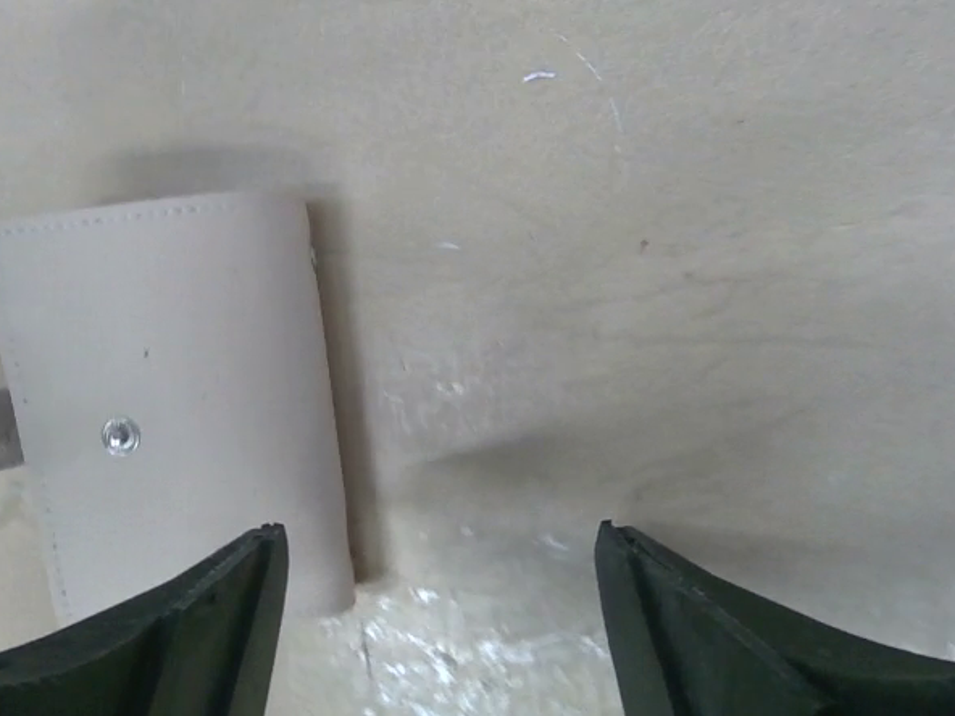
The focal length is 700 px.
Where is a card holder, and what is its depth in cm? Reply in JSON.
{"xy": [160, 384], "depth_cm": 16.0}
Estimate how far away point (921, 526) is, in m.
0.137
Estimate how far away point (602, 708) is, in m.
0.167
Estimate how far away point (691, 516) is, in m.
0.154
